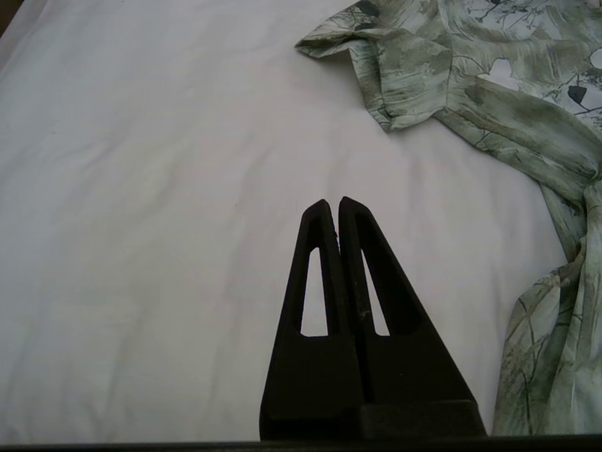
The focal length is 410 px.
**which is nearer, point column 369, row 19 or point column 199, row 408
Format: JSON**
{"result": "point column 199, row 408"}

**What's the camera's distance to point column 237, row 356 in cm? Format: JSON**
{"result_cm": 27.1}

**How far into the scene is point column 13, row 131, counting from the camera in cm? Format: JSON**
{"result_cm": 36.1}

